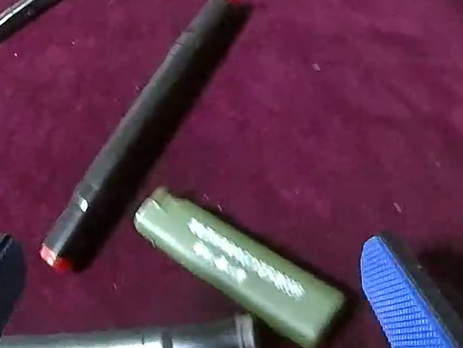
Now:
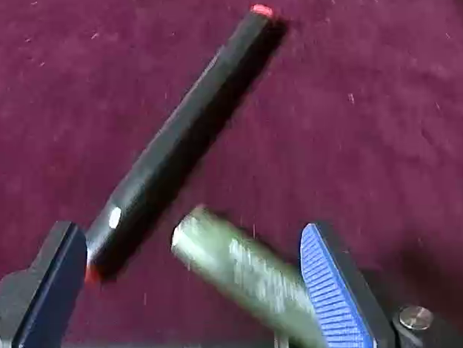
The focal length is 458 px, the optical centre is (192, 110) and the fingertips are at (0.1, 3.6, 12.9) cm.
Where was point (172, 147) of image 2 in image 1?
[136, 134]
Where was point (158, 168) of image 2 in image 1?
[121, 155]
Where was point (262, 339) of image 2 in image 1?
[226, 315]
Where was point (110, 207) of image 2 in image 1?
[76, 199]
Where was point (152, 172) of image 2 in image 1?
[116, 160]
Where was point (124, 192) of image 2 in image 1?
[90, 183]
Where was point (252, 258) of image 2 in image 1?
[213, 234]
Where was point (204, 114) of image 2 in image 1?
[167, 98]
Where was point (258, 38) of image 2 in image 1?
[220, 20]
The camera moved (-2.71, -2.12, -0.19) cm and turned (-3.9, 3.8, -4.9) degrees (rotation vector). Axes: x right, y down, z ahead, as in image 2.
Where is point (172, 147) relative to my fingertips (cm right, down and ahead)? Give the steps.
Same point in image 1: (136, 134)
Lens distortion: small
With the camera's turn undone = (136, 134) rotated by (3.9, -3.8, 4.9) degrees = (104, 97)
Disparity in x = 104 − 172 = -68 px
Pixels from centre = 104 − 192 = -88 px
Depth = (focal length × move right − pixels from centre × move ahead) / disparity = (458 × (-2.71) − (-88) × (-0.19)) / (-68) = (-1241.18 − 16.72) / (-68) = -1257.9 / (-68) = 18.5 cm
Right of the camera = (x − centre x) × depth / focal length = (172 − 192) × 18.5 / 458 = -0.8 cm
Down from the camera = (y − centre y) × depth / focal length = (147 − 110) × 18.5 / 458 = 1.5 cm
From the fingertips = (right, down, depth) − fingertips = (-0.8, 1.5, 18.5) − (0.1, 3.6, 12.9) = (-0.9, -2.1, 5.6) cm
Is that point where the fingertips would close? no
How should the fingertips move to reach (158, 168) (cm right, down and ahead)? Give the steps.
Same point in image 1: (121, 155)
Lens distortion: small
With the camera's turn undone = (121, 155) rotated by (3.9, -3.8, 4.9) degrees = (88, 117)
Disparity in x = 88 − 158 = -70 px
Pixels from centre = 88 − 192 = -104 px
Depth = (focal length × move right − pixels from centre × move ahead) / disparity = (458 × (-2.71) − (-104) × (-0.19)) / (-70) = (-1241.18 − 19.76) / (-70) = -1260.94 / (-70) = 18.0 cm
Right of the camera = (x − centre x) × depth / focal length = (158 − 192) × 18.0 / 458 = -1.3 cm
Down from the camera = (y − centre y) × depth / focal length = (168 − 110) × 18.0 / 458 = 2.3 cm
From the fingertips = (right, down, depth) − fingertips = (-1.3, 2.3, 18.0) − (0.1, 3.6, 12.9) = (-1.4, -1.3, 5.1) cm
Is that point where the fingertips would close? no
